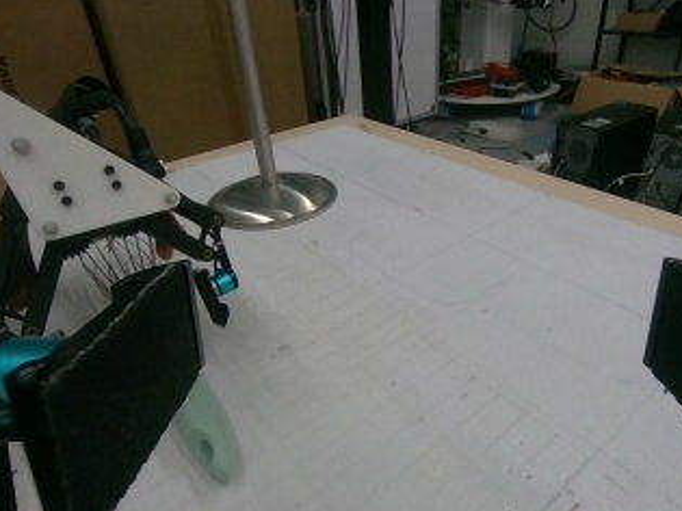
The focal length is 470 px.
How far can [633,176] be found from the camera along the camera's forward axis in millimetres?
1536

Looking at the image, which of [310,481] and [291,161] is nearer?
[310,481]

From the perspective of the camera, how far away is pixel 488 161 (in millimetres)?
596

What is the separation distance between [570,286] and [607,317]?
0.130 feet

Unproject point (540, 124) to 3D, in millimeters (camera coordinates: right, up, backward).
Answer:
(1150, 756, -2638)

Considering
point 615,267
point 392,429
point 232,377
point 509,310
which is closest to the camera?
point 392,429

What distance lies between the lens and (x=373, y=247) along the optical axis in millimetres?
436

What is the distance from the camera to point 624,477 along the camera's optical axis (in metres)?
0.23

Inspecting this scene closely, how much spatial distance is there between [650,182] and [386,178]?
4.666 feet

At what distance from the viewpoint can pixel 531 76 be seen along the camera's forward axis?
287.0cm

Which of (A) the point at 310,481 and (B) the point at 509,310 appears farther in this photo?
(B) the point at 509,310

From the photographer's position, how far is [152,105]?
1.56m

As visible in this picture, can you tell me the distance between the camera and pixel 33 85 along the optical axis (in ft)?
4.82

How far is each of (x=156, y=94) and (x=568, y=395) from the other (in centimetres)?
158.2

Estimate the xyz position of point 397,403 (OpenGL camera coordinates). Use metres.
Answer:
(0.034, -0.089, -0.280)

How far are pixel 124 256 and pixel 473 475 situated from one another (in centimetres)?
37.4

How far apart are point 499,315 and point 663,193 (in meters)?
1.59

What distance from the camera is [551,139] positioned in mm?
2434

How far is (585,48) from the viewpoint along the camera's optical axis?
2.90 m

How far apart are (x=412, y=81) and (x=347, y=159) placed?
2.21 m

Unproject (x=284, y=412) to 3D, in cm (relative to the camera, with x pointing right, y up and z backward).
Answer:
(-3.3, -9.4, -28.4)

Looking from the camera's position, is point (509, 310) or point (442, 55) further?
point (442, 55)

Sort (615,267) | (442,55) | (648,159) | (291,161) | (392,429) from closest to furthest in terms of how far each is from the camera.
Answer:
(392,429) < (615,267) < (291,161) < (648,159) < (442,55)
